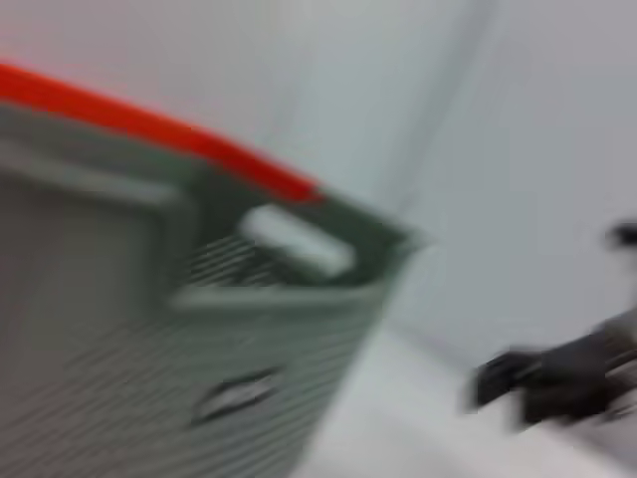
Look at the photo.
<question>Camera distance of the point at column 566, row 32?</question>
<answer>Around 87.1 cm.</answer>
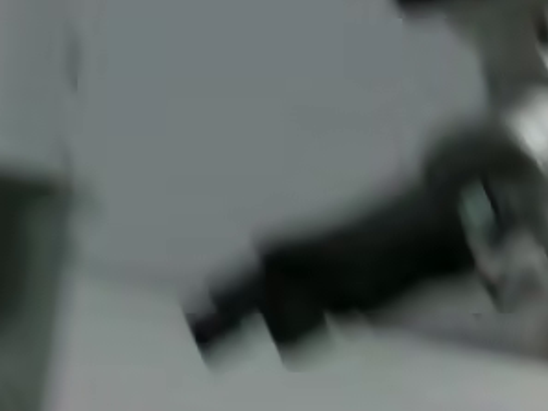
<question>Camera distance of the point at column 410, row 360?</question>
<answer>Around 81.8 cm.</answer>
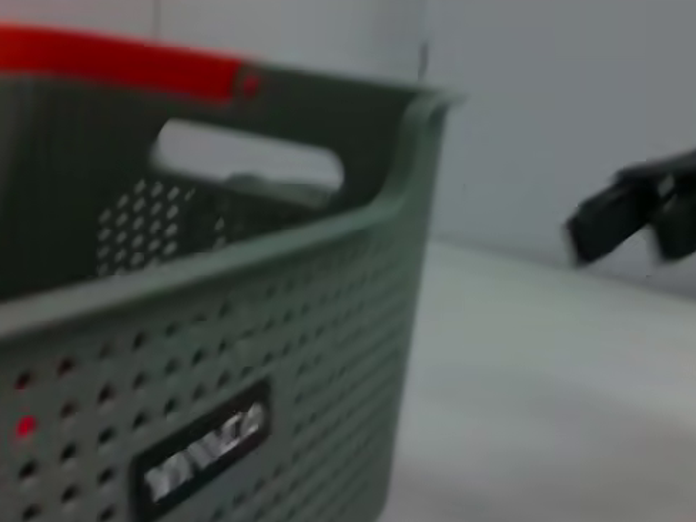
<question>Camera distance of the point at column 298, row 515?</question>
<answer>Around 29.0 cm.</answer>
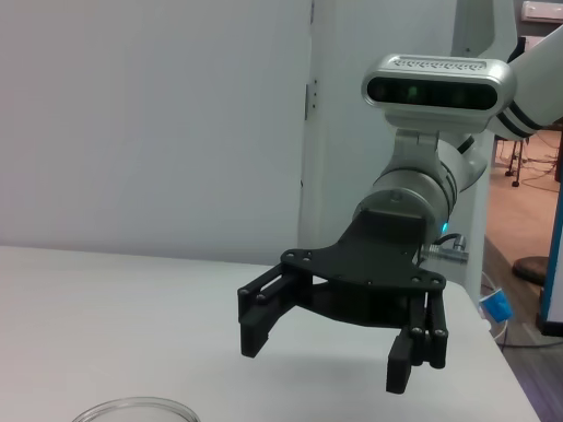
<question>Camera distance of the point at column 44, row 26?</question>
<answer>Around 76.9 cm.</answer>
